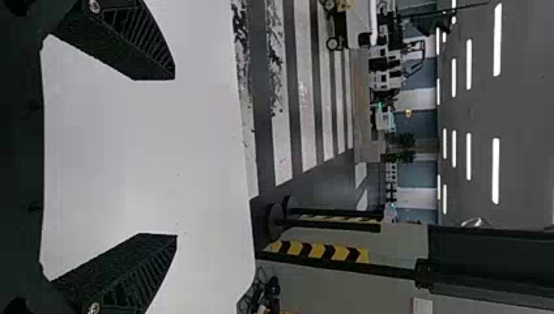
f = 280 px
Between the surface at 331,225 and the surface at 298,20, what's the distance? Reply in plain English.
Looks like 7.5ft.

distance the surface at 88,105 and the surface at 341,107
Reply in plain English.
The distance is about 16.9ft.

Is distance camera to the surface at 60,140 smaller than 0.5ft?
no

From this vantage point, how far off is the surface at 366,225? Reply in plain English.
The depth is 6.9ft.

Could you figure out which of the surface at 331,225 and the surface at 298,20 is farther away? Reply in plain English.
The surface at 298,20 is the more distant one.

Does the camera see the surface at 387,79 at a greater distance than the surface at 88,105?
yes

